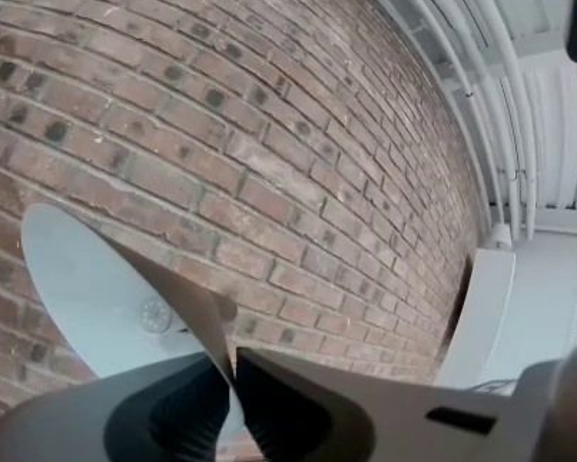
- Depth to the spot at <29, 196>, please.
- Roughly 6.5 in from the viewpoint.
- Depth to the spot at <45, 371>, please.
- Roughly 6.4 in from the viewpoint.
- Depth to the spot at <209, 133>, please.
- Roughly 13.0 in from the viewpoint.
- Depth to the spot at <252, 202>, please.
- Roughly 15.1 in from the viewpoint.
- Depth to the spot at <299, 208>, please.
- Roughly 17.7 in from the viewpoint.
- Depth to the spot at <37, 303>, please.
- Roughly 6.7 in from the viewpoint.
